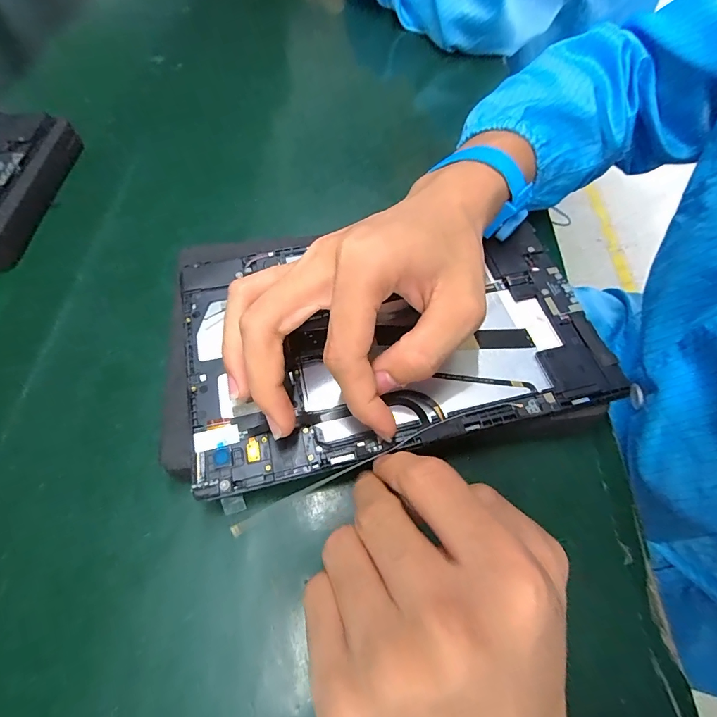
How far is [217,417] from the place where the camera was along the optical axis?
21.2 cm

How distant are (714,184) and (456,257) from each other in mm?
195

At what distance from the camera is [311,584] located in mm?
148

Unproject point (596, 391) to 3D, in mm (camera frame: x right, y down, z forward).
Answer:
(133, 19, 223)

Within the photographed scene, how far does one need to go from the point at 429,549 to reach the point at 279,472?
92 mm

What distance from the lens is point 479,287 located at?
20.3 cm

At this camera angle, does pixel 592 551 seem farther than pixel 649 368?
No

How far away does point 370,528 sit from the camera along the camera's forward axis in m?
0.145

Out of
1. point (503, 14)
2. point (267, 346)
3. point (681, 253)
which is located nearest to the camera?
point (267, 346)

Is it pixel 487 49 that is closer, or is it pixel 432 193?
pixel 432 193

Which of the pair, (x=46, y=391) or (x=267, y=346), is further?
(x=46, y=391)

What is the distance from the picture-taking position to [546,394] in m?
0.222

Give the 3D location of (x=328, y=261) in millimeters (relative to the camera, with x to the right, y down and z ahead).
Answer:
(-14, -46, 189)

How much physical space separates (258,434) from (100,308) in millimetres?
157

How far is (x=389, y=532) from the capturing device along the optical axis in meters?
0.141

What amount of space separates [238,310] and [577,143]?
0.263 m

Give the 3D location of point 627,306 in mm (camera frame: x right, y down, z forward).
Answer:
(286, -56, 425)

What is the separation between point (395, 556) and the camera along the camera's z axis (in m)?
0.132

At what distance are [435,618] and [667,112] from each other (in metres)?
0.370

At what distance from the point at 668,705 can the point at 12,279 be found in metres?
0.453

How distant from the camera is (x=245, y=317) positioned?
0.599 feet

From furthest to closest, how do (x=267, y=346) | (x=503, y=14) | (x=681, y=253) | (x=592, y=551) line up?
(x=503, y=14) → (x=681, y=253) → (x=592, y=551) → (x=267, y=346)

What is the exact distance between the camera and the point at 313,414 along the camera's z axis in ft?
0.700
